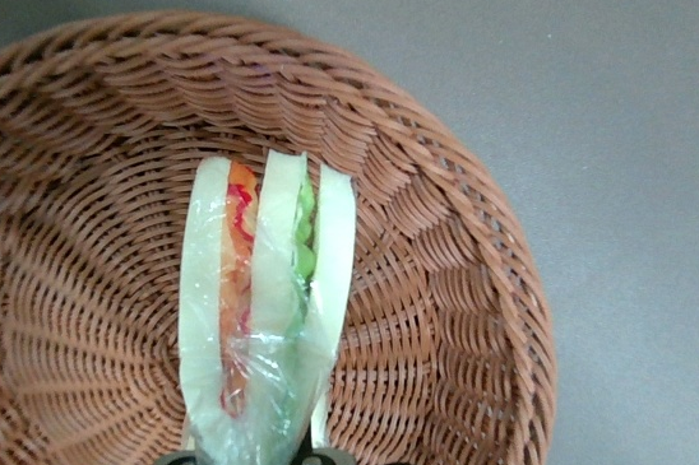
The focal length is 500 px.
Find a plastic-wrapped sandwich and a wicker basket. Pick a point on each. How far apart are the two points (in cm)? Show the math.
Plastic-wrapped sandwich: pixel (267, 263), depth ≈ 14.9 cm
Wicker basket: pixel (63, 150), depth ≈ 21.6 cm
Offset across the image ≈ 11.0 cm
Depth offset = 21.6 − 14.9 = 6.7 cm
Distance = √(offset across the image² + depth offset²) = √(11.0² + 6.7²) = 12.9 cm
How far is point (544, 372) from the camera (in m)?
0.19
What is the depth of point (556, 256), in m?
0.23
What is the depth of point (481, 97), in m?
0.22
